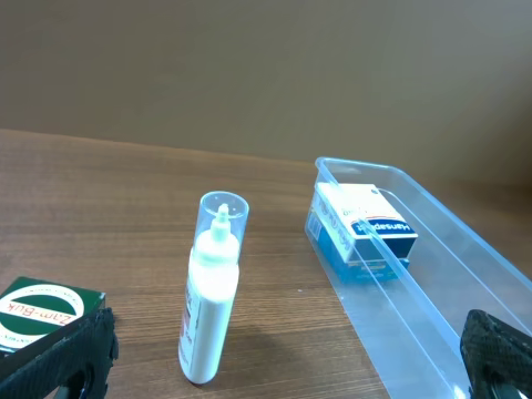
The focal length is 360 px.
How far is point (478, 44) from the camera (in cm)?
65.1
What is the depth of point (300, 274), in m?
0.398
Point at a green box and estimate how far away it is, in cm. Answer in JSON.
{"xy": [38, 305], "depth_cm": 25.3}
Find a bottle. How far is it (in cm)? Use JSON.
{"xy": [213, 277], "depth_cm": 21.4}
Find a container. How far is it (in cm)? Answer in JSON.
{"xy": [407, 310], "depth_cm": 27.2}
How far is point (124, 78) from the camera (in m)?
0.518
